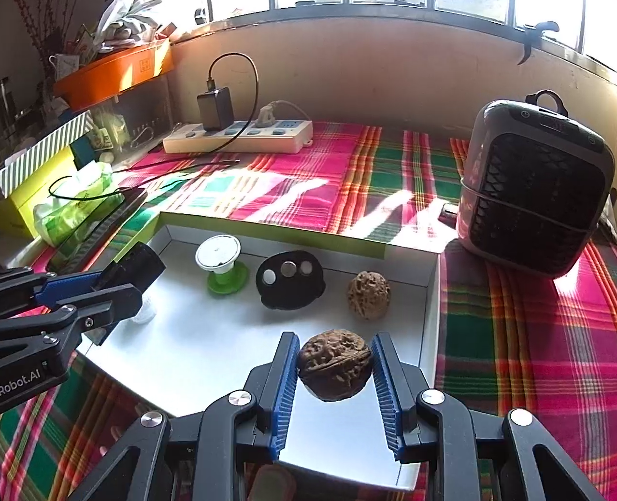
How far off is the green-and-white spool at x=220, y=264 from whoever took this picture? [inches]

About 8 inches.

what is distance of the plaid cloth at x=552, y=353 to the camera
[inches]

Around 6 inches.

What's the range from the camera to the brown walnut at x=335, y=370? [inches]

Estimated at 4 inches.

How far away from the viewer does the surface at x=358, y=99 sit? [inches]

Depth: 18 inches.

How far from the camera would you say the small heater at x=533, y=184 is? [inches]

The camera is 6 inches from the small heater at x=533, y=184.

